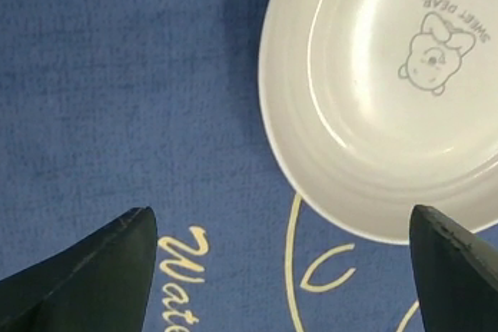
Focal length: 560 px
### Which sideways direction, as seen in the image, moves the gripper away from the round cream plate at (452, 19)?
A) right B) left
B

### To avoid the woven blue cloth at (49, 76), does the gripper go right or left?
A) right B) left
A

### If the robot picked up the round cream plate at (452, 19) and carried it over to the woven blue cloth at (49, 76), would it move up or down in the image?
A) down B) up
A

